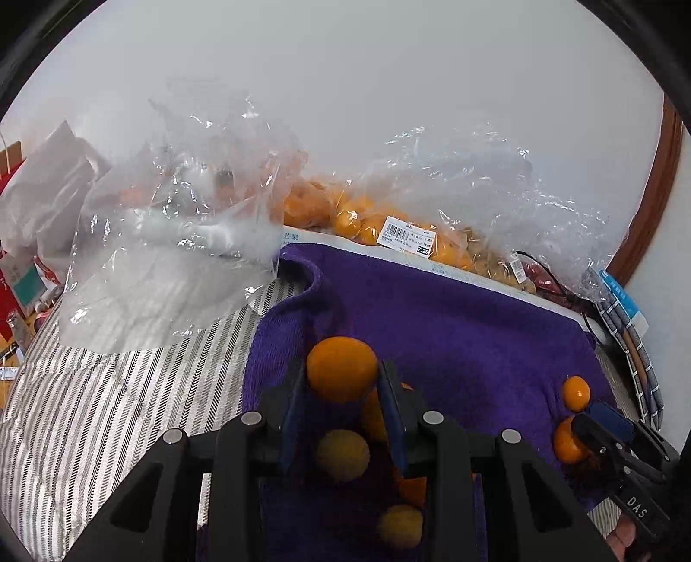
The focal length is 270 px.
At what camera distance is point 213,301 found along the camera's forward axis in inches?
7.19

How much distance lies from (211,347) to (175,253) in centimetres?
9.4

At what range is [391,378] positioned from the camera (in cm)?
10.1

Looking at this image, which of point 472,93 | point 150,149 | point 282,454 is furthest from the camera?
point 472,93

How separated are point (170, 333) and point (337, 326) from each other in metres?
0.117

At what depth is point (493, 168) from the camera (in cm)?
29.3

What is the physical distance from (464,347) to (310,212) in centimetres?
20.1

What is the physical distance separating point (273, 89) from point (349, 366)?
32.4 cm

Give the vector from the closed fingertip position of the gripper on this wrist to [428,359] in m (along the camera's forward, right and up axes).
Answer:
(0.054, 0.064, -0.009)

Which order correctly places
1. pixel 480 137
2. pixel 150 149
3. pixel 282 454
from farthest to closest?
pixel 480 137 > pixel 150 149 > pixel 282 454

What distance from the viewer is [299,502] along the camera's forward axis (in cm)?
8.9

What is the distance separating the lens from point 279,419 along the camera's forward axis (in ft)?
0.252

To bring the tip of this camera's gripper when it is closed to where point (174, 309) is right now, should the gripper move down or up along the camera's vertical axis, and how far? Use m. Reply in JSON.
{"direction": "up", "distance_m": 0.028}

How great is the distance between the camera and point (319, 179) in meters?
0.301

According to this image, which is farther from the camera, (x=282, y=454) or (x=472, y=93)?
(x=472, y=93)

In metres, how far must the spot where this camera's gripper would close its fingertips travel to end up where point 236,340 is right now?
0.078

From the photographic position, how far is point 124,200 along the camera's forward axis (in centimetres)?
11.9

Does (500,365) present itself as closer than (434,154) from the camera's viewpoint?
Yes

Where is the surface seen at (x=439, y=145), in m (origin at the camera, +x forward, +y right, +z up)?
(0.284, 0.127, 0.199)

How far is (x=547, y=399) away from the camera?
0.576ft

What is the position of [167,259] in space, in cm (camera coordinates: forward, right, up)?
(19.2, -15.1, 3.5)

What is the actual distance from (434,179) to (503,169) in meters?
0.117

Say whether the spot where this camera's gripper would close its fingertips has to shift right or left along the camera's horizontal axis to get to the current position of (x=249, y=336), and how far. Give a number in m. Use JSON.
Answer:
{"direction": "left", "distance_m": 0.062}

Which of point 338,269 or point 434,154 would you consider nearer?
point 338,269

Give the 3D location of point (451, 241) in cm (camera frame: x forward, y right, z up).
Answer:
(27.8, 12.5, 6.7)

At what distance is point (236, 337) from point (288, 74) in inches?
11.89

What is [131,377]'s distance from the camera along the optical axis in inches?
4.79
